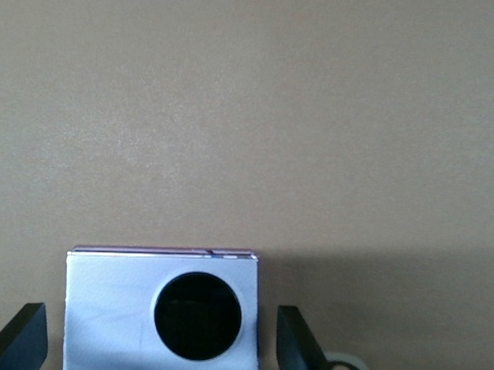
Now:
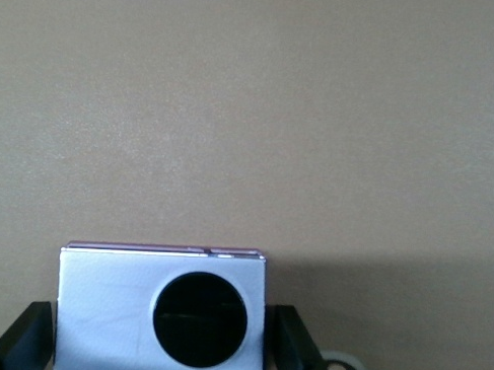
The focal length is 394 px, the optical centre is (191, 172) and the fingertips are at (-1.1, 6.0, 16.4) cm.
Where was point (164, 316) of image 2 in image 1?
[164, 313]
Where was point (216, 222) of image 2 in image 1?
[212, 224]
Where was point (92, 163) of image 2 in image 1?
[94, 171]
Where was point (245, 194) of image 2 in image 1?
[239, 197]
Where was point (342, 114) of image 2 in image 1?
[329, 119]
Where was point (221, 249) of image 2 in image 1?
[217, 250]
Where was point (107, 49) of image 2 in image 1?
[105, 62]
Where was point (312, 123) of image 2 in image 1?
[301, 128]
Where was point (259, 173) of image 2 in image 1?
[251, 178]
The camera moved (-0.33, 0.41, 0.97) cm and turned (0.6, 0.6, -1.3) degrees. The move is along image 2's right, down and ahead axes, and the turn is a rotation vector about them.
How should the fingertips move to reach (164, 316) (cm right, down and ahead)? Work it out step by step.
In image 1: (164, 313)
Lens distortion: small
Corrected for the turn = (164, 313) rotated by (-0.6, -0.6, 1.3) degrees = (156, 317)
Parallax in x = 156 - 164 = -8 px, too small to triangulate
Depth ≈ 13.1 cm
Right of the camera = (x - centre x) × depth / focal length = (164 - 191) × 13.1 / 394 = -0.9 cm
Down from the camera = (y - centre y) × depth / focal length = (316 - 172) × 13.1 / 394 = 4.8 cm
From the fingertips = (right, down, depth) - fingertips = (-0.9, 4.8, 13.1) - (-1.1, 6.0, 16.4) = (0.2, -1.2, -3.3) cm
Between the fingers? maybe
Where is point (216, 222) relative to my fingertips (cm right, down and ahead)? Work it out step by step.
In image 1: (212, 224)
Lens distortion: small
Corrected for the turn = (212, 224) rotated by (-0.6, -0.6, 1.3) degrees = (207, 229)
Parallax in x = 207 - 216 = -9 px, too small to triangulate
Depth ≈ 15.5 cm
Right of the camera = (x - centre x) × depth / focal length = (216 - 191) × 15.5 / 394 = 1.0 cm
Down from the camera = (y - centre y) × depth / focal length = (222 - 172) × 15.5 / 394 = 2.0 cm
From the fingertips = (right, down, depth) - fingertips = (1.0, 2.0, 15.5) - (-1.1, 6.0, 16.4) = (2.1, -4.0, -0.9) cm
Between the fingers? no
